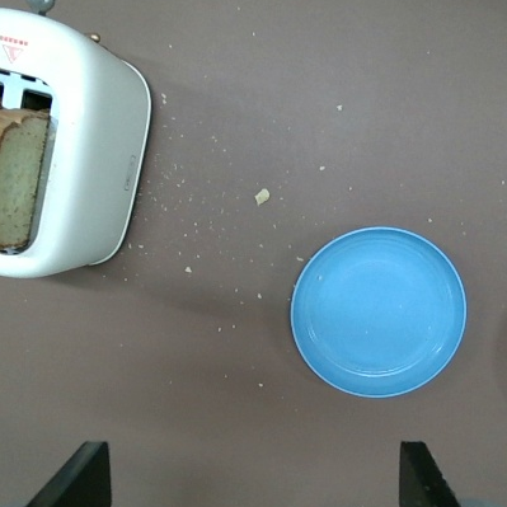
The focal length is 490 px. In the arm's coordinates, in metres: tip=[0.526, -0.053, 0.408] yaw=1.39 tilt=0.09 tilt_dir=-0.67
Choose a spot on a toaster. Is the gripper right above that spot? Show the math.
Toaster: at (22, 57)
Where the gripper would land: (294, 260)
Gap right in the picture ≈ -0.213 m
Gap up in the picture ≈ 0.192 m
Picture right, in the arm's axes = (cos(yaw), sin(yaw)) = (cos(1.39), sin(1.39)) = (0.180, 0.984)
Picture up, in the arm's axes = (-sin(yaw), cos(yaw)) = (-0.984, 0.180)
Move = gap right × picture right + gap up × picture up = -0.213 × (0.180, 0.984) + 0.192 × (-0.984, 0.180) = (-0.227, -0.175) m
New position = tip + move = (0.526, -0.053) + (-0.227, -0.175) = (0.299, -0.228) m
Distance to move = √((-0.227)² + (-0.175)²) = 0.287 m
Lined up (within 0.02 m)? 0.287 ≥ 0.02, so no
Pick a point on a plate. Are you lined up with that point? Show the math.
Plate: at (378, 299)
Where the gripper would land: (294, 260)
Gap right in the picture ≈ 0.097 m
Gap up in the picture ≈ -0.046 m
Picture right, in the arm's axes = (cos(yaw), sin(yaw)) = (cos(1.39), sin(1.39)) = (0.180, 0.984)
Picture up, in the arm's axes = (-sin(yaw), cos(yaw)) = (-0.984, 0.180)
Move = gap right × picture right + gap up × picture up = 0.097 × (0.180, 0.984) + (-0.046) × (-0.984, 0.180) = (0.063, 0.087) m
New position = tip + move = (0.526, -0.053) + (0.063, 0.087) = (0.589, 0.034) m
Distance to move = √(0.063² + 0.087²) = 0.107 m
Lined up (within 0.02 m)? 0.107 ≥ 0.02, so no
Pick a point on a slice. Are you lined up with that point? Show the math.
Slice: at (8, 140)
Where the gripper would land: (294, 260)
Gap right in the picture ≈ -0.198 m
Gap up in the picture ≈ 0.122 m
Picture right, in the arm's axes = (cos(yaw), sin(yaw)) = (cos(1.39), sin(1.39)) = (0.180, 0.984)
Picture up, in the arm's axes = (-sin(yaw), cos(yaw)) = (-0.984, 0.180)
Move = gap right × picture right + gap up × picture up = -0.198 × (0.180, 0.984) + 0.122 × (-0.984, 0.180) = (-0.156, -0.173) m
New position = tip + move = (0.526, -0.053) + (-0.156, -0.173) = (0.370, -0.226) m
Distance to move = √((-0.156)² + (-0.173)²) = 0.233 m
Lined up (within 0.02 m)? 0.233 ≥ 0.02, so no
